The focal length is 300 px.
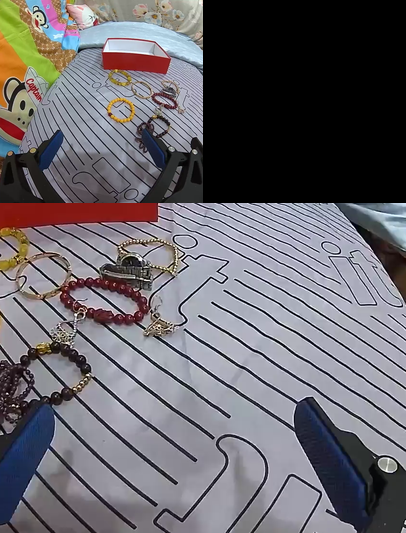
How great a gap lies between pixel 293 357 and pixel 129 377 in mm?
124

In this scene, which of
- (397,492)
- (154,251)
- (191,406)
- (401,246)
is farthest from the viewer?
(401,246)

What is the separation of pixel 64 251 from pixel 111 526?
0.808 feet

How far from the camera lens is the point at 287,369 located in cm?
21.9

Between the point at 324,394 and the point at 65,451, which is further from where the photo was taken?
the point at 324,394

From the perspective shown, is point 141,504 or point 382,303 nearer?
point 141,504

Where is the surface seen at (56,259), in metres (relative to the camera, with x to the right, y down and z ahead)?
(-0.142, -0.102, 0.250)

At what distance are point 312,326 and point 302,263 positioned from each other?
0.279ft

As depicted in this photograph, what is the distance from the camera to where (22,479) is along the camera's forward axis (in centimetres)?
8.1

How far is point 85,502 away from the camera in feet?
0.50

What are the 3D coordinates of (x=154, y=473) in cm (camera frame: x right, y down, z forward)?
(-2.7, 6.4, 16.9)

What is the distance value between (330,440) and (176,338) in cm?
15.3

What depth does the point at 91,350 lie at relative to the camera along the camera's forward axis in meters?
0.21

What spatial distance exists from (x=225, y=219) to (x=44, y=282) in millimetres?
214

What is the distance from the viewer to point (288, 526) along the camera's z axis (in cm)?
15.9

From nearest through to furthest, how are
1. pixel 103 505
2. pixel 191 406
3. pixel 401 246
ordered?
pixel 103 505 < pixel 191 406 < pixel 401 246

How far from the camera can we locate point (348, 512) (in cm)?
7.3

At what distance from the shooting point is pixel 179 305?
0.24m

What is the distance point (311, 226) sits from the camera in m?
0.33

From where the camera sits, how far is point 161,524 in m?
0.15

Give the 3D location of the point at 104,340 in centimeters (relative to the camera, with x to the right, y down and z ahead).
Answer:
(-7.3, -1.9, 21.3)

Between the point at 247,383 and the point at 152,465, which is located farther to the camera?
the point at 247,383

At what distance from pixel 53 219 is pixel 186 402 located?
0.25 meters
